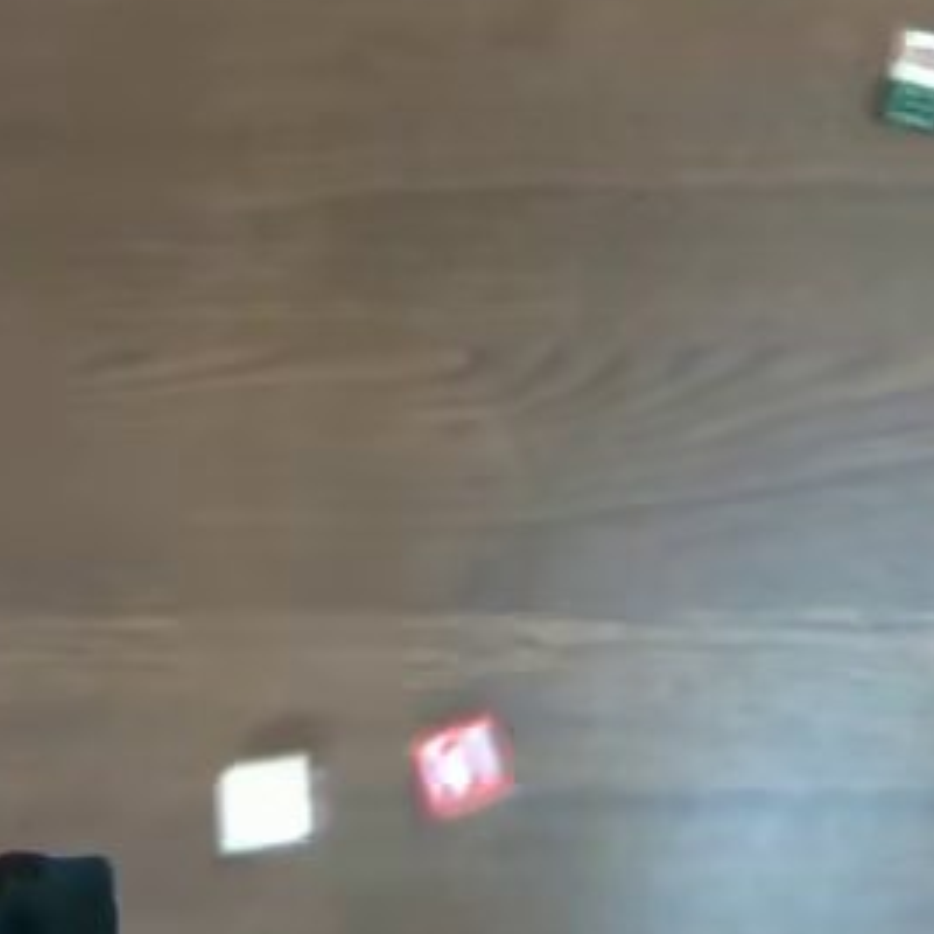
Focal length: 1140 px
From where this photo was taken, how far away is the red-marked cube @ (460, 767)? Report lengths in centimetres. 41.4
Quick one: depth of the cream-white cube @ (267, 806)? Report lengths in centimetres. 41.1
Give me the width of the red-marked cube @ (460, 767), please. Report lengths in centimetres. 3.4
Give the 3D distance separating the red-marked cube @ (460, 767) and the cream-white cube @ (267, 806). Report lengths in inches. 2.8
